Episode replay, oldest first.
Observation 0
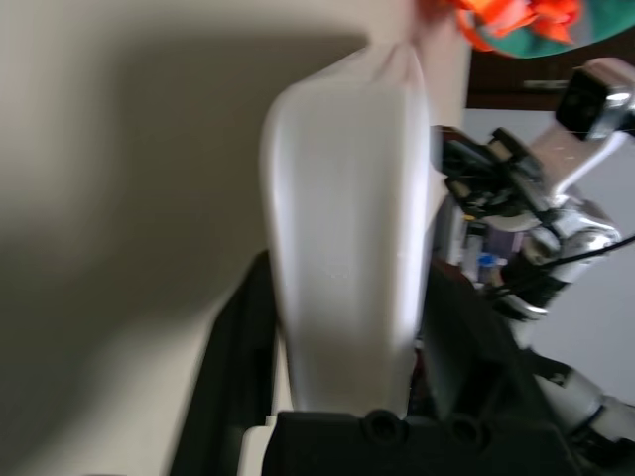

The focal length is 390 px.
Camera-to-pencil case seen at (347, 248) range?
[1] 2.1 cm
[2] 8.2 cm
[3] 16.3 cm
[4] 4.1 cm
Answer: 2
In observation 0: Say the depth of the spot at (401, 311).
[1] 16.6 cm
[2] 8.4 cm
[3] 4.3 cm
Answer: 2
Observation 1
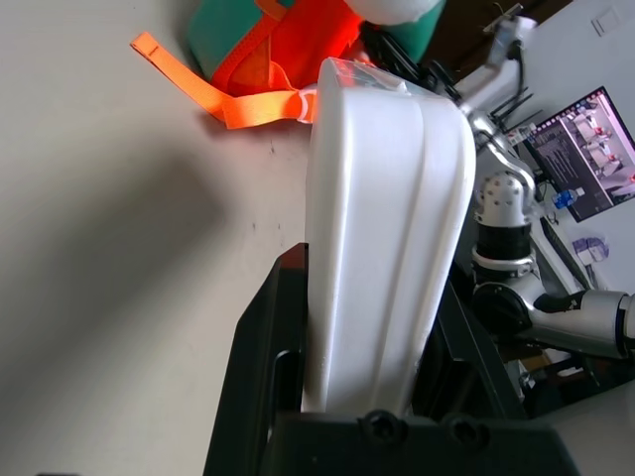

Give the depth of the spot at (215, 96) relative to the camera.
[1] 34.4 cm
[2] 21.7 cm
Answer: 1
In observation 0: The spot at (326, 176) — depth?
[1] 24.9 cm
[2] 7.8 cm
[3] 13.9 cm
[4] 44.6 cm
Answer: 2
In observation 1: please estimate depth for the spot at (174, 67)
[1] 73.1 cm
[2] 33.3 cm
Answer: 2
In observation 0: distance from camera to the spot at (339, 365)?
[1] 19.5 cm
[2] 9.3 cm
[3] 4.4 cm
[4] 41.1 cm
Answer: 2
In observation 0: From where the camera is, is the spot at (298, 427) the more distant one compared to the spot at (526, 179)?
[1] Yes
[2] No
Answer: 2
